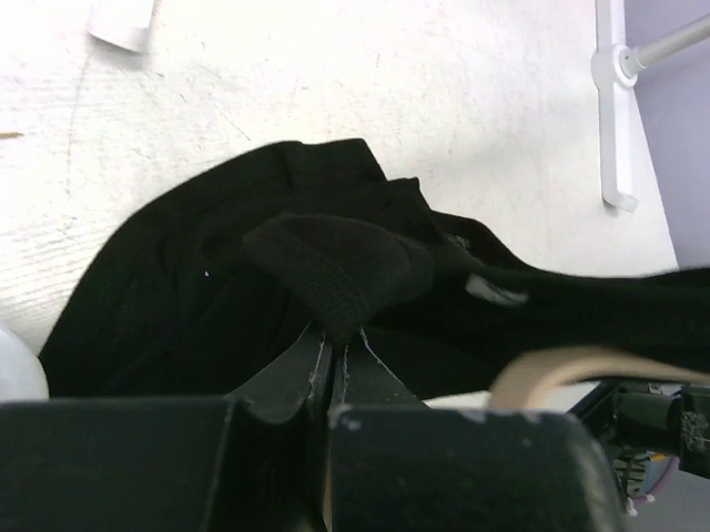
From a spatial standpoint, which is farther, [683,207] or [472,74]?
[683,207]

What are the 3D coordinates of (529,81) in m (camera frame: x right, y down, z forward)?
(0.194, -0.208, 0.473)

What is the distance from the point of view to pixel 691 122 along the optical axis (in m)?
0.604

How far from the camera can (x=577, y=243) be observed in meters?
0.491

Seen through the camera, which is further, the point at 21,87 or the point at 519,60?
the point at 519,60

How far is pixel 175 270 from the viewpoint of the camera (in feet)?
0.854

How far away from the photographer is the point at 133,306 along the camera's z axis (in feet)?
0.812

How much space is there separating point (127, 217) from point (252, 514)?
0.808 ft

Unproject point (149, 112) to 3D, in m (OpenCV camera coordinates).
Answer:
(-0.125, -0.097, 0.265)

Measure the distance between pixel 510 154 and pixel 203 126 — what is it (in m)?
0.306

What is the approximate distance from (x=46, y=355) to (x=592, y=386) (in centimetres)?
50.8

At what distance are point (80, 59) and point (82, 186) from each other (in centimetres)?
7.5

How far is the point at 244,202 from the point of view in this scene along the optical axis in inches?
11.16

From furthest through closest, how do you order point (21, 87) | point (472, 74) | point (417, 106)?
point (472, 74) > point (417, 106) > point (21, 87)

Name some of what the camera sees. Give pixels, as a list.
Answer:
- black fabric (340,272)
- hanger (577,371)

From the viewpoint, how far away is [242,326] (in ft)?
0.888

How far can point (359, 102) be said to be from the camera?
1.147ft

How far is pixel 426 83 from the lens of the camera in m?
0.391
